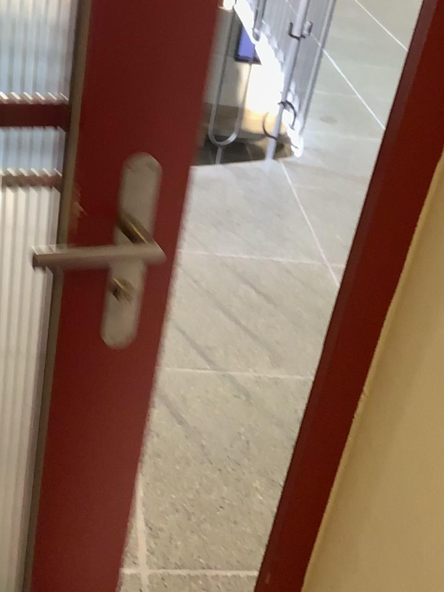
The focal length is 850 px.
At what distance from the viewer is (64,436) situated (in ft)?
3.34

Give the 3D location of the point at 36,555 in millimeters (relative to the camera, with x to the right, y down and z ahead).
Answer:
(-231, 324, 1088)

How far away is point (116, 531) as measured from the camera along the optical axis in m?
1.11

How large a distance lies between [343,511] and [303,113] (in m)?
3.41

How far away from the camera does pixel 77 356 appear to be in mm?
954

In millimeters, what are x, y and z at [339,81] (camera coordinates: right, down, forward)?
(671, -1222, 4800)

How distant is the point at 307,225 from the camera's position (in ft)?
10.7

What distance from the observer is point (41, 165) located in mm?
1190

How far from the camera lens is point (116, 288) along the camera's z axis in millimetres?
890

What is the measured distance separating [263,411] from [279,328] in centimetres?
41

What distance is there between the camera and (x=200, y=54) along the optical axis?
2.55 ft

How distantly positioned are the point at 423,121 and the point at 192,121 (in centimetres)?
40

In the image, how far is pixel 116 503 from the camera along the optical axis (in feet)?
3.55

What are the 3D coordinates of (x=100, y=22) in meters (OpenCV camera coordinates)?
(-0.10, -0.23, 0.72)

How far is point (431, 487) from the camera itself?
44cm

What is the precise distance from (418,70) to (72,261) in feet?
1.70
